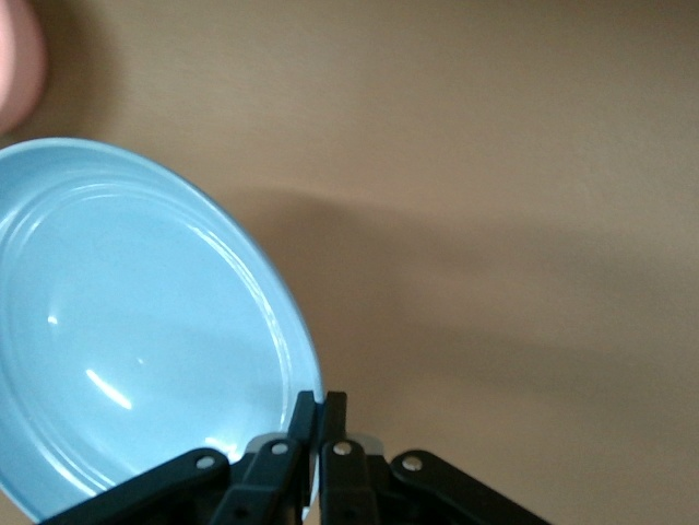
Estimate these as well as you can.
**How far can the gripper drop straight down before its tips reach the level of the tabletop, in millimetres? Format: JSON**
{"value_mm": 156}

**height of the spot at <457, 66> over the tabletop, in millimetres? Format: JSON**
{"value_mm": 0}

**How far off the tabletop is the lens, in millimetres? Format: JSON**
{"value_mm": 301}

